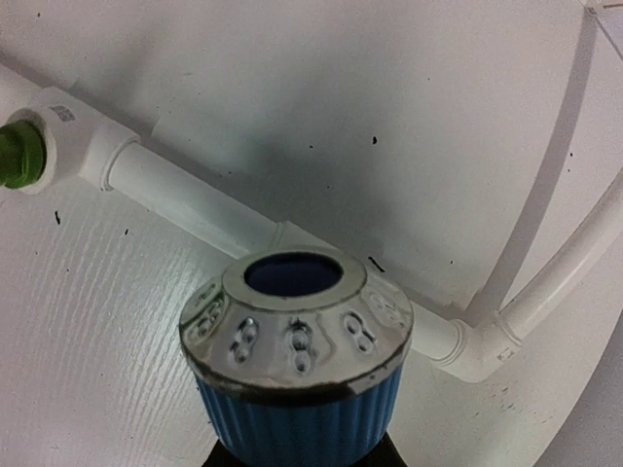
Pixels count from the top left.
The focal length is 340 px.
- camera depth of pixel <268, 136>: 178 mm
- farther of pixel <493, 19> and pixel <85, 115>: pixel <493, 19>
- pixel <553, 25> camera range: 210 mm
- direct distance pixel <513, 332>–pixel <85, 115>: 263 mm
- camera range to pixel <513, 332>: 177 mm
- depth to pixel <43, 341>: 162 mm
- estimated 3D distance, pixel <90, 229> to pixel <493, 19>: 318 mm
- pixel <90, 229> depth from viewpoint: 164 mm
